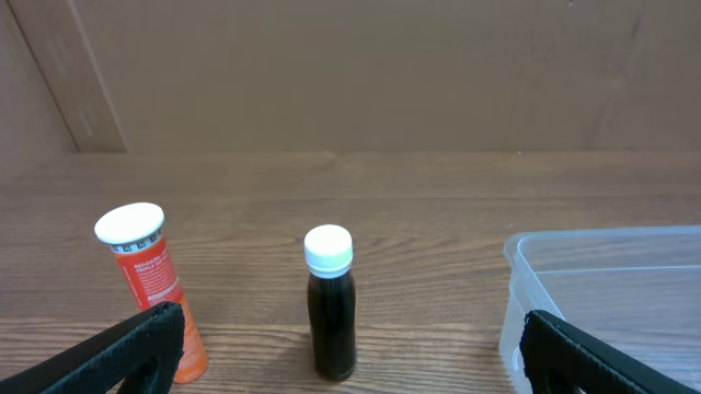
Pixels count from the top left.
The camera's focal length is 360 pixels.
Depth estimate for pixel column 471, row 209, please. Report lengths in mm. Roughly 450 millimetres
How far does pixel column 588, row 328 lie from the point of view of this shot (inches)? Roughly 11.5 inches
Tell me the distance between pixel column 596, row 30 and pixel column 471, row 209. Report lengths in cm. Roughly 33.0 centimetres
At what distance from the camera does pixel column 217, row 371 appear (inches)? Roughly 10.4 inches
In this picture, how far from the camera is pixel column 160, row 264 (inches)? Roughly 8.2 inches
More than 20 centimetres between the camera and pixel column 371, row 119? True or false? True
